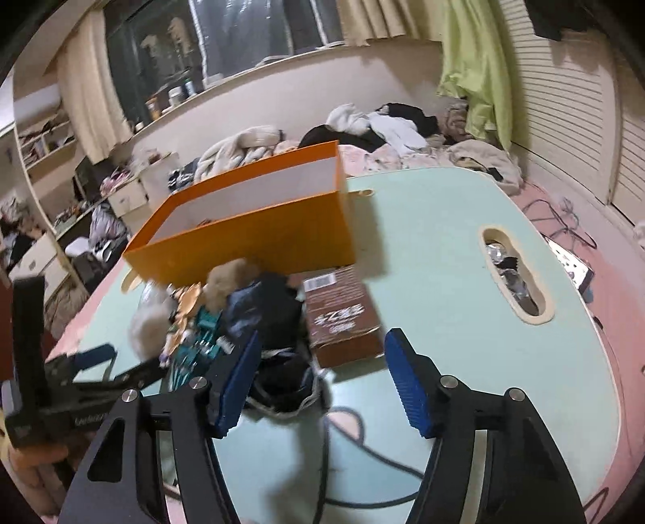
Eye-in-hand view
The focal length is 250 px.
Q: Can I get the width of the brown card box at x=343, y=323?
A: approx. 3.8 centimeters
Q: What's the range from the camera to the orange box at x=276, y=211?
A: approx. 15.9 centimeters
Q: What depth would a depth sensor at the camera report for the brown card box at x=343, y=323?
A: approx. 13.0 centimeters
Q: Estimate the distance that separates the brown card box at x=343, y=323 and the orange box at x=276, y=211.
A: approx. 8.3 centimeters
